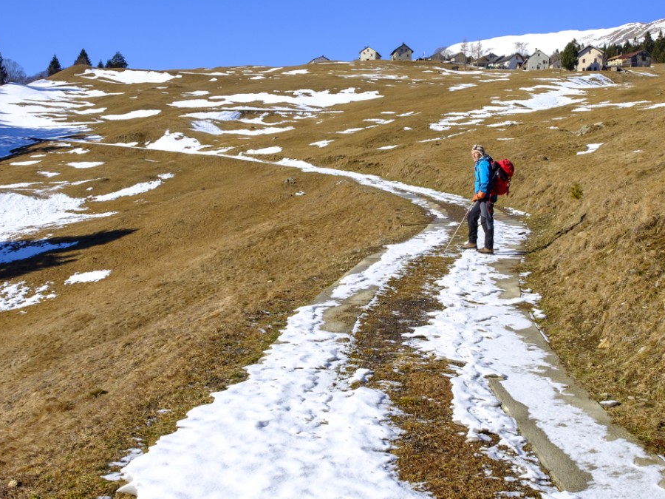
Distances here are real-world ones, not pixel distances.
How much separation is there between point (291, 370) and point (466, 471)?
151 inches

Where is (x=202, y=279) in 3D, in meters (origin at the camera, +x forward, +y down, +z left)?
(23.34, 1.04, 4.49)

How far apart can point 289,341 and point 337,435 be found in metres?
3.88

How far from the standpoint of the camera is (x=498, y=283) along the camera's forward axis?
14.0 meters

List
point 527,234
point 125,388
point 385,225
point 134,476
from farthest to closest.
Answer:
point 385,225
point 527,234
point 125,388
point 134,476

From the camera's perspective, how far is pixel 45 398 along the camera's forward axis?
12.5 meters

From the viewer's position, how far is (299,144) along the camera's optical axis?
6044cm

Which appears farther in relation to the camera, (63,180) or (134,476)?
(63,180)

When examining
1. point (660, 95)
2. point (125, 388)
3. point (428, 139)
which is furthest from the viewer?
point (660, 95)

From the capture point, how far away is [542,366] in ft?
30.5

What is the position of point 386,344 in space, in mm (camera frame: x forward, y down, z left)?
(10603, 1548, -899)

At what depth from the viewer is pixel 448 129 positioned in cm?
5518

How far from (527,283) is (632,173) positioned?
5.85 metres

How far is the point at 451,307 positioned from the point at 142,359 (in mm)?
5879

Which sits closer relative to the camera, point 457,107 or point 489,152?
point 489,152

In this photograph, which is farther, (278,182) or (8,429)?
(278,182)

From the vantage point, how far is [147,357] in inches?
489

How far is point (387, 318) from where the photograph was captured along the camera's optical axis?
11.9 metres

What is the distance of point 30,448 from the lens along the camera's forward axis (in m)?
8.84

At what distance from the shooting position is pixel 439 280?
47.1 feet

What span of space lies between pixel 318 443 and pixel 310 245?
17195 mm

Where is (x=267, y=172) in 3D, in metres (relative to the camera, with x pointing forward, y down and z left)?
(48.44, -5.60, 4.68)

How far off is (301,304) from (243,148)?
51.7 meters
